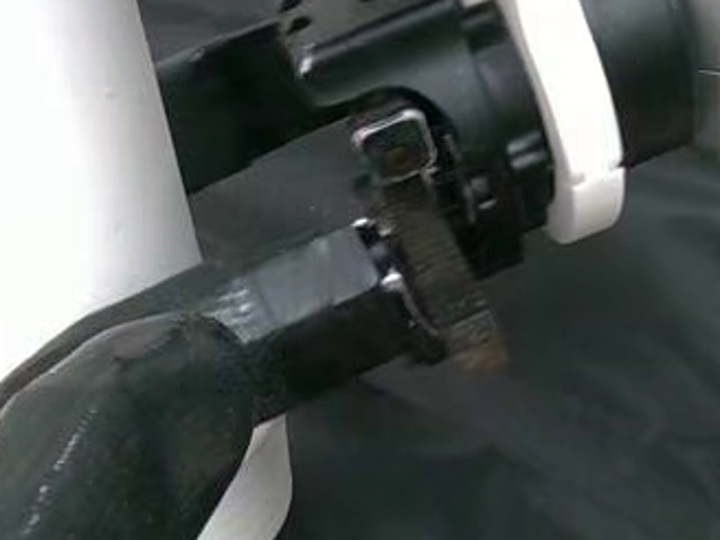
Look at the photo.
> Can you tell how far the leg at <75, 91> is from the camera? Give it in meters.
That's 0.134 meters.
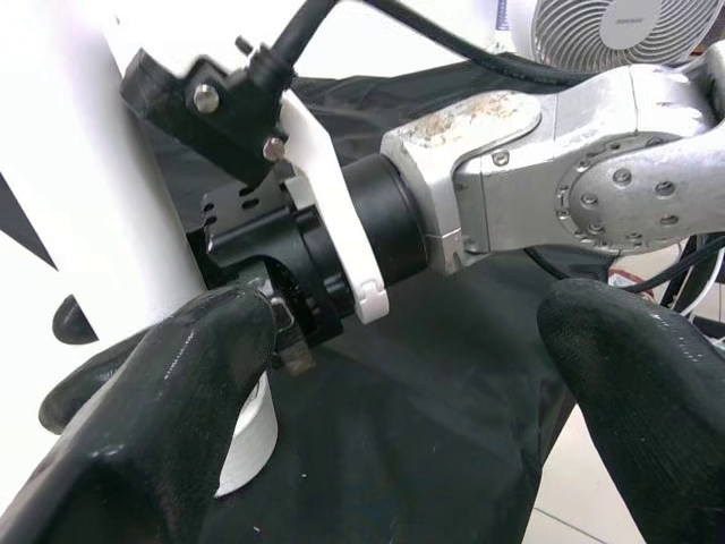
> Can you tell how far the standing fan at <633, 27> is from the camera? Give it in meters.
That's 0.440 meters.
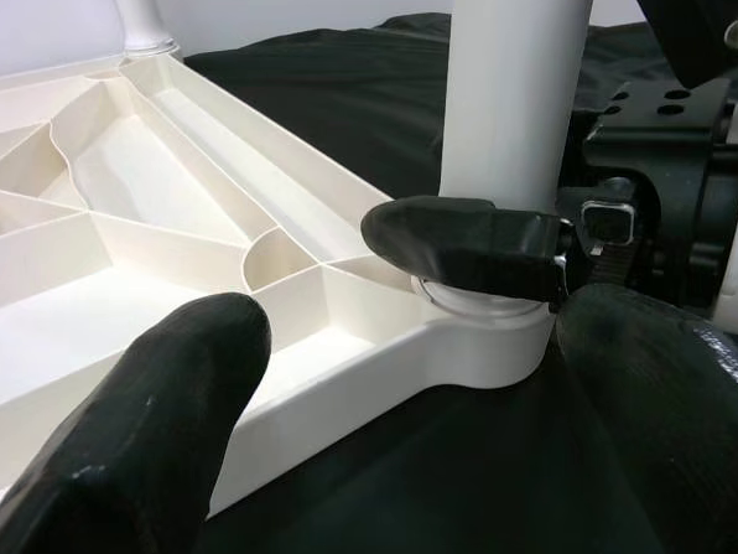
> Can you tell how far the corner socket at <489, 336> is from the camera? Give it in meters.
That's 0.160 meters.
